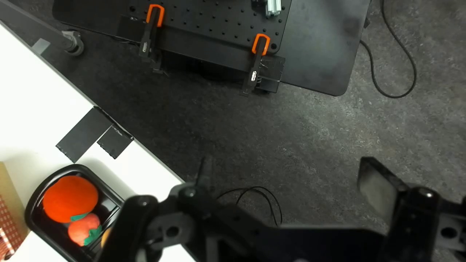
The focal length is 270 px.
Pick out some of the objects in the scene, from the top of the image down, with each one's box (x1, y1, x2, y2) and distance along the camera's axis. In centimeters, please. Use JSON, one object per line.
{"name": "cardboard box", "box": [0, 162, 28, 261], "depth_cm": 45.1}
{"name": "black plastic tray", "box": [25, 164, 123, 262], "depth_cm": 50.2}
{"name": "orange toy fruit", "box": [42, 175, 98, 223], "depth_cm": 45.4}
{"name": "red checkered cloth", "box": [0, 195, 24, 261], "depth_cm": 43.1}
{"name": "orange toy fruit", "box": [68, 213, 102, 246], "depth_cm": 47.9}

